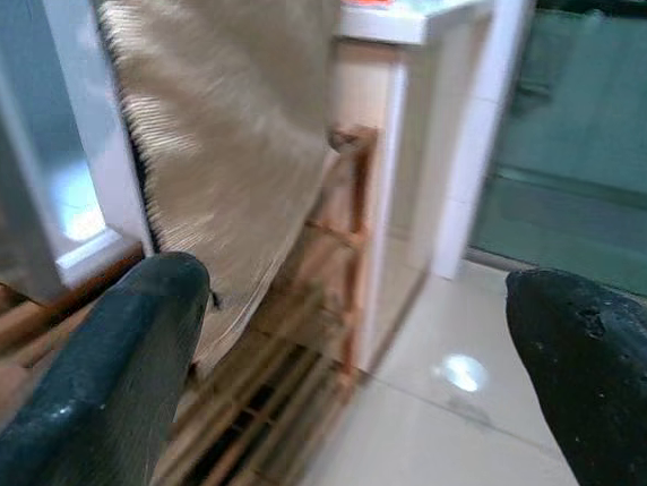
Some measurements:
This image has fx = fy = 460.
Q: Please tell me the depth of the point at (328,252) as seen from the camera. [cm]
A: 74 centimeters
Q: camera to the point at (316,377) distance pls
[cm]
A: 83 centimeters
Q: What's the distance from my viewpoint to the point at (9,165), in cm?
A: 28 centimeters
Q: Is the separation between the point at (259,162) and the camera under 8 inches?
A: No
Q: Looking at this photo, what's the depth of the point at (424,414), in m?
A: 0.98 meters
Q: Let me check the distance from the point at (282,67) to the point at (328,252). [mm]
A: 358 millimeters
